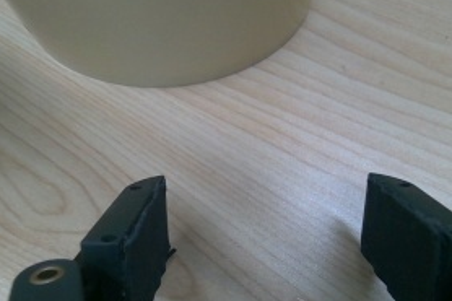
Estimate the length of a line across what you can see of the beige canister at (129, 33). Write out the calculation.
Real span ≈ 10.4 cm
Edges: (31, 33), (295, 33)
Span in the image = 295 - 31 = 264 px
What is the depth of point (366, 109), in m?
0.134
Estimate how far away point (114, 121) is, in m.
0.130
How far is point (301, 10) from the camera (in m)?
0.145
